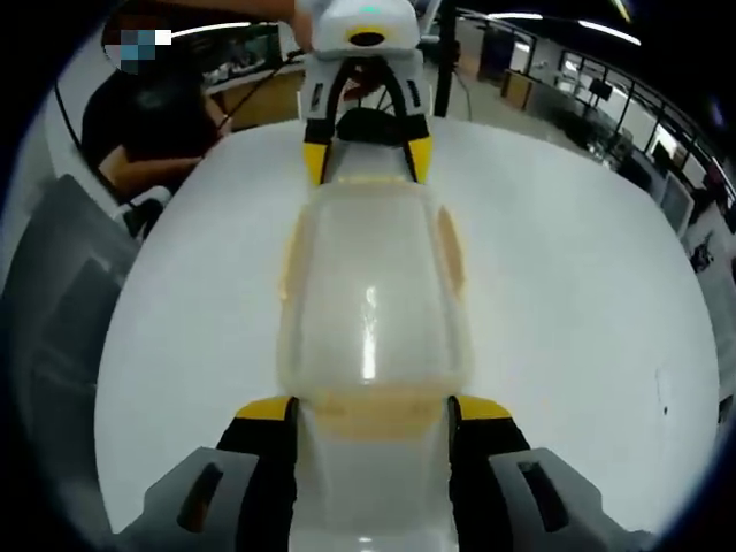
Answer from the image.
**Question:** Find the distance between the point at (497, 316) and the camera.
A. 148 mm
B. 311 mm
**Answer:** A.

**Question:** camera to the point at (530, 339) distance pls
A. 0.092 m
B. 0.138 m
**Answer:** B.

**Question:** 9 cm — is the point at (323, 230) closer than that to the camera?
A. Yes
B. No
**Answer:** B.

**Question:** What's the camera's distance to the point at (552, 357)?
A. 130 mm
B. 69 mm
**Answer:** A.

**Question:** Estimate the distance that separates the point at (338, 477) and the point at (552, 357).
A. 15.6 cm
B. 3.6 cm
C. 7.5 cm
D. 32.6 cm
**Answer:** A.

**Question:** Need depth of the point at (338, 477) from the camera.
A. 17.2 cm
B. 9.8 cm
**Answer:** B.

